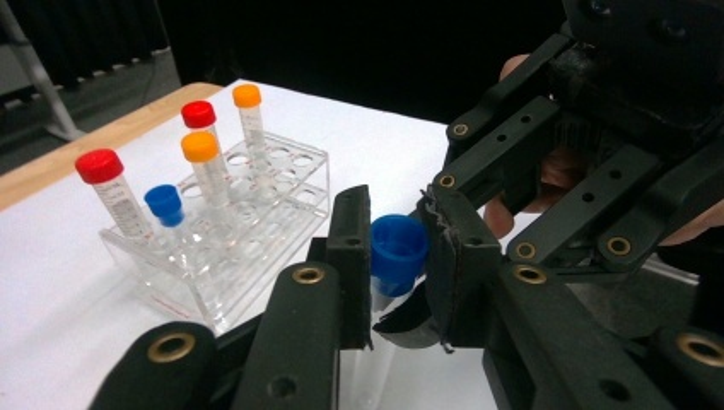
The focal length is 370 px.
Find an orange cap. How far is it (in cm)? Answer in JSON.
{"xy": [200, 147], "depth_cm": 22.9}
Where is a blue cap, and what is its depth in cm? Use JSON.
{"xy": [161, 199], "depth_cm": 19.6}
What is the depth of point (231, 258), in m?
0.239
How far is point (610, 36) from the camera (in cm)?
11.6
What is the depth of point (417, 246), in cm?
9.5
